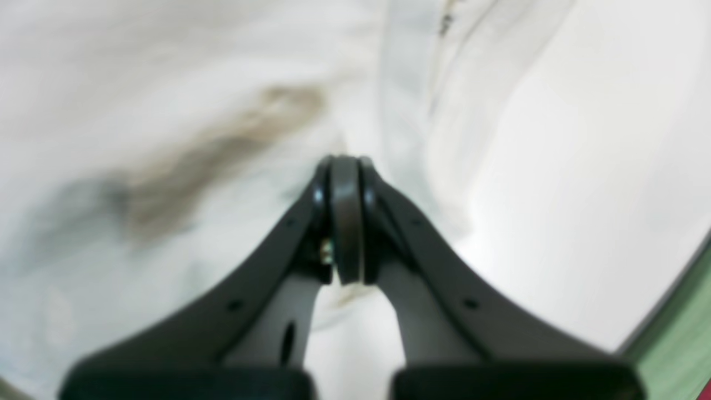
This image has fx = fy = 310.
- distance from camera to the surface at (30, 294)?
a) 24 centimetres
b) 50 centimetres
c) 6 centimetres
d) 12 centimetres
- d
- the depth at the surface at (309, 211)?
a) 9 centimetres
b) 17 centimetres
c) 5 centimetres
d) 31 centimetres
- a
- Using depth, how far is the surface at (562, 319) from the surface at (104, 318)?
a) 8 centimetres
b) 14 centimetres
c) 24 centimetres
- c
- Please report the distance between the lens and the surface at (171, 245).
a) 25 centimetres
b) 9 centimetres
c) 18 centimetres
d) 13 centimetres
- d
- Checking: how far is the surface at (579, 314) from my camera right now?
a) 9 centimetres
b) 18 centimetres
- b
